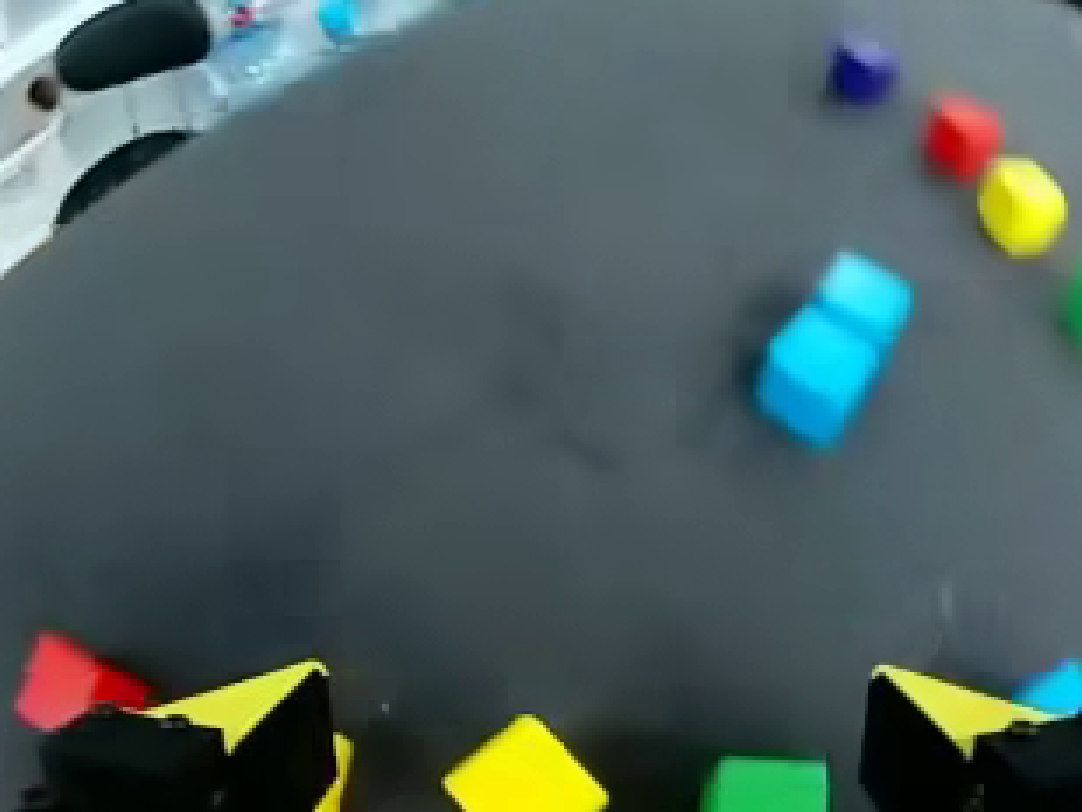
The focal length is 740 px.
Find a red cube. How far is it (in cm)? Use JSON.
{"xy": [68, 680], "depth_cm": 17.7}
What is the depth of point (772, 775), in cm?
17.1
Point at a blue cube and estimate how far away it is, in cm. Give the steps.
Pixel: (817, 376)
Edges: (781, 426), (847, 327)
Span in pixels = sqrt((847 - 781)^2 + (426 - 327)^2) = 119 px
True span ≈ 4.3 cm
Depth = focal length * true span / span in pixels = 740 * 4.3 / 119 = 26.7 cm
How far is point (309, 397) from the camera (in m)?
0.274
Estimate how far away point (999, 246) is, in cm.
32.8
